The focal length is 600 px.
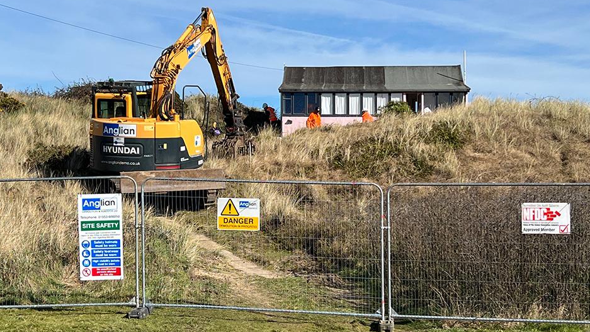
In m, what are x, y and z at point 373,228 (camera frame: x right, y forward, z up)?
(1.31, 9.93, -1.04)

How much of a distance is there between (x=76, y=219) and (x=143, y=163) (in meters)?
4.23

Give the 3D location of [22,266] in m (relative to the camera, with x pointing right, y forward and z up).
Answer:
(-4.19, 9.15, -1.55)

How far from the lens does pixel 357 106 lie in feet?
119

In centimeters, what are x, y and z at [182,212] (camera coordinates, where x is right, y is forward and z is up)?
(-225, 1185, -93)

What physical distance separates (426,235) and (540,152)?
12776mm

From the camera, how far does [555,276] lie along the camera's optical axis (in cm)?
785

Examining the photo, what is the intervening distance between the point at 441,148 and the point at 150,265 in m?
12.8

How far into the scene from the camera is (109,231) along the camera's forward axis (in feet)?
26.0

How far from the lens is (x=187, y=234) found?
10714 millimetres

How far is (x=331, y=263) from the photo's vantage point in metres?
10.4

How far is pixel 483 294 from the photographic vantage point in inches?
312

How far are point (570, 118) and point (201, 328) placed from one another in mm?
18184

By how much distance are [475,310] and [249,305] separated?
122 inches

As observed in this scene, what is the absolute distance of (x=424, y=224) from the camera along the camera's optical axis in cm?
871

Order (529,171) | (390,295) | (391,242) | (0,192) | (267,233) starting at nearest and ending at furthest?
(390,295), (391,242), (267,233), (0,192), (529,171)

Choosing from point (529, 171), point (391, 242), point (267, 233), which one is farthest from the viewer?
point (529, 171)

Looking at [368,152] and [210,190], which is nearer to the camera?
[210,190]

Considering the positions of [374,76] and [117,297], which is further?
[374,76]

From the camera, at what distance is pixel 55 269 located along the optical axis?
936cm

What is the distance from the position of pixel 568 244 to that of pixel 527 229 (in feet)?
2.59

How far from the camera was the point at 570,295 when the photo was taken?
7.83 metres

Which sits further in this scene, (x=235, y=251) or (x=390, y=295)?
(x=235, y=251)
